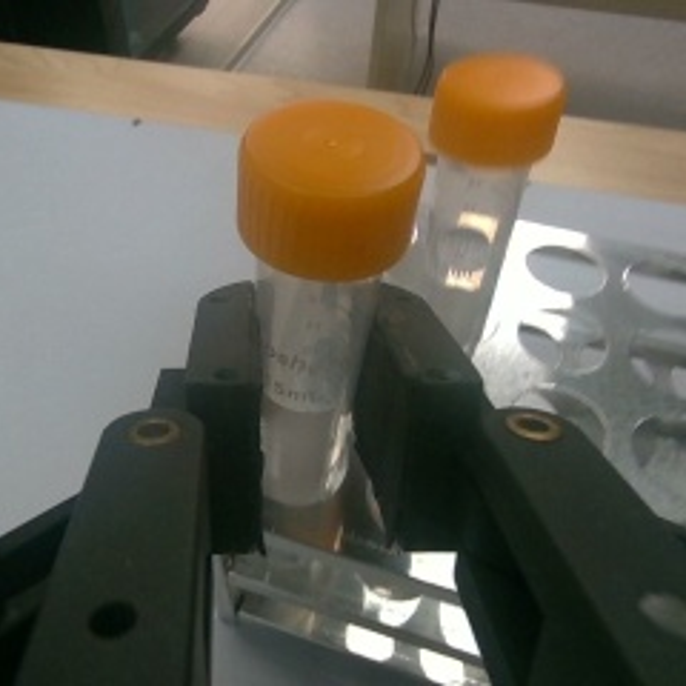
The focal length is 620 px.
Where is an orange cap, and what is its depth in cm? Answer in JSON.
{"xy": [501, 90], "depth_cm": 10.0}
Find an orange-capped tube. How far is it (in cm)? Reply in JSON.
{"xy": [332, 235], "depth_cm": 6.7}
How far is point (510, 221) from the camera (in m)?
0.116
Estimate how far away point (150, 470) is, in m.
0.067
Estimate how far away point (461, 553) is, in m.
0.079
